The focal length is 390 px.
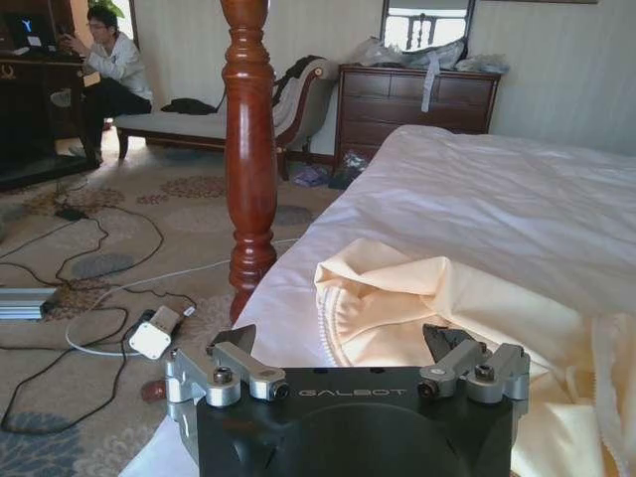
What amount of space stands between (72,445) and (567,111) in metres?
3.739

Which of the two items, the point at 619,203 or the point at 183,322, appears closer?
the point at 619,203

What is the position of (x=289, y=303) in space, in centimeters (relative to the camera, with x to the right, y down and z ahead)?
(-2.8, 5.6, 36.5)

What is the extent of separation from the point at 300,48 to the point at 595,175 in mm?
3025

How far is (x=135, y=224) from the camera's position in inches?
85.27

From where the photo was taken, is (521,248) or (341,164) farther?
(341,164)

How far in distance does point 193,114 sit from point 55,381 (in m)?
3.052

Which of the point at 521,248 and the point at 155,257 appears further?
the point at 155,257

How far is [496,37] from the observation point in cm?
307.0

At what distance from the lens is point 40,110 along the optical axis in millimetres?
2775

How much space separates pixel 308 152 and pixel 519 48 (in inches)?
76.58

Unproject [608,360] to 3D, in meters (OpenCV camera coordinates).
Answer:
(0.194, 0.078, 0.261)

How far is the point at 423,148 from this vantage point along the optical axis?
4.010 ft

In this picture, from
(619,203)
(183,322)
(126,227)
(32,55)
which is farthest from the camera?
(32,55)

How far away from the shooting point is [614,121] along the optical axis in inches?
120.82

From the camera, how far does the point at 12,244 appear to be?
1.833 metres

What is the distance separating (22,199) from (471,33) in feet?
11.307

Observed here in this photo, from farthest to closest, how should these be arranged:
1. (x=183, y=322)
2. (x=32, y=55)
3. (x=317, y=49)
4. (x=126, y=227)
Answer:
(x=317, y=49) > (x=32, y=55) > (x=126, y=227) > (x=183, y=322)

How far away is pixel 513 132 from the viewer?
10.773 ft

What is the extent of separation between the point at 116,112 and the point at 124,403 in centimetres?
307.7

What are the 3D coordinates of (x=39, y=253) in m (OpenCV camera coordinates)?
(-1.287, 0.046, 1.777)

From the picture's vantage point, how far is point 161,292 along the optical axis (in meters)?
1.545

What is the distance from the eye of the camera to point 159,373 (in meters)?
1.147
